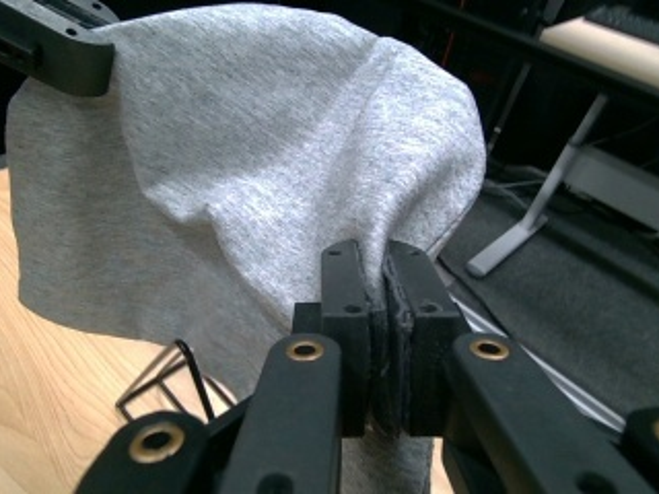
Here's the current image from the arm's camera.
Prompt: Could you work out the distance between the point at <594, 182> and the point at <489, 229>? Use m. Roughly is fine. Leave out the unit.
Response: 0.4

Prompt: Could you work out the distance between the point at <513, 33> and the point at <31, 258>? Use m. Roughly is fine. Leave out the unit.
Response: 1.0

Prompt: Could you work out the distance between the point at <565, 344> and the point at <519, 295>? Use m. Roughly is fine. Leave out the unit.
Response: 0.2

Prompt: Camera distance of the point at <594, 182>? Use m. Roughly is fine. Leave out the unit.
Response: 1.4

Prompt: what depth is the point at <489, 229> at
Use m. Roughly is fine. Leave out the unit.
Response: 1.7

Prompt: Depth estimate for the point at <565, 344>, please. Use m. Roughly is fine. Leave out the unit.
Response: 1.3

